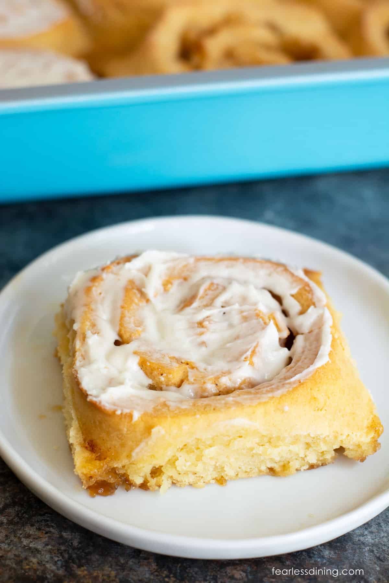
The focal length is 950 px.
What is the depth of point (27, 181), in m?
0.372
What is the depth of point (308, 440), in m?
0.260
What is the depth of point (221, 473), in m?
0.262
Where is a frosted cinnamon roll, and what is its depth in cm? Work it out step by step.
Position in the image: (205, 372)
Edges: (60, 358), (363, 386)
Span in pixels = √((363 - 60)² + (386 - 358)²) = 304 px
True span ≈ 8.5 cm
Depth = focal length · true span / span in pixels = 950 · 8.5 / 304 = 26.6 cm
